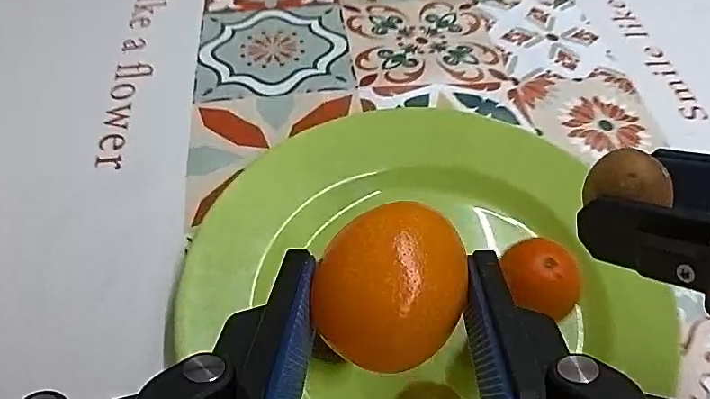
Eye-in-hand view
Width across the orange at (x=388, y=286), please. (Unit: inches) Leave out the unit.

1.2

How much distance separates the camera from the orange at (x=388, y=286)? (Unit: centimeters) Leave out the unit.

10.3

